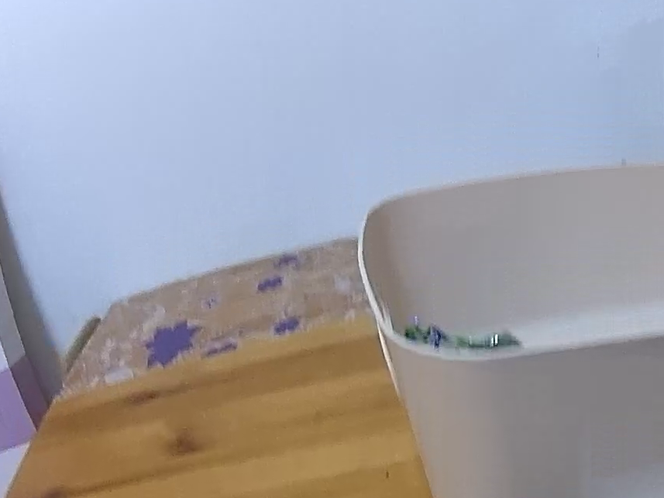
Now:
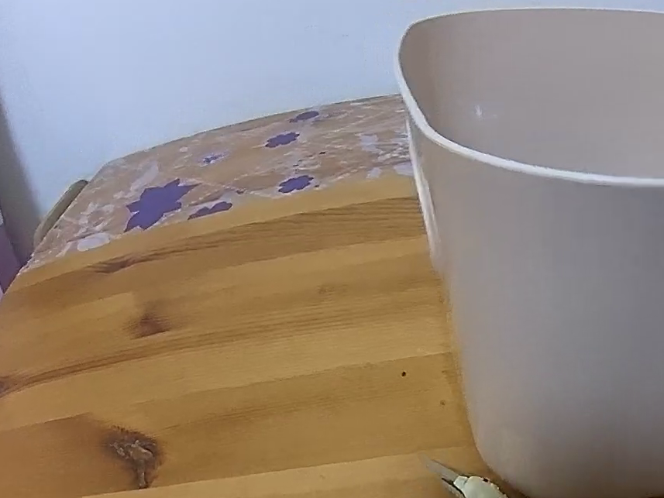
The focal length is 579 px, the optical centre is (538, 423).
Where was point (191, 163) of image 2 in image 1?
[193, 305]
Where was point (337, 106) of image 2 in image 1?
[313, 249]
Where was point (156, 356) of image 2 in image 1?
[194, 470]
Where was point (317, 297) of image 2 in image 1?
[316, 421]
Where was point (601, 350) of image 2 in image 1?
[496, 444]
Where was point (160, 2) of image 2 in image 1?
[153, 158]
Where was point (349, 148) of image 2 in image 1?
[327, 291]
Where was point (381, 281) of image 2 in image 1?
[363, 406]
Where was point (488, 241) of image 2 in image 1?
[423, 388]
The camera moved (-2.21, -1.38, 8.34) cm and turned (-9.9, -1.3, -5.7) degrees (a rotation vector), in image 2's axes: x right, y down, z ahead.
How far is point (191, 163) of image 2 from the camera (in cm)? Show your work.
Match in image 1: (193, 305)
Lens distortion: too large to triangulate
Depth by eye: about 38.6 cm
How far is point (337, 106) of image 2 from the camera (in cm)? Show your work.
Match in image 1: (313, 249)
Lens distortion: too large to triangulate
Depth by eye: about 44.9 cm
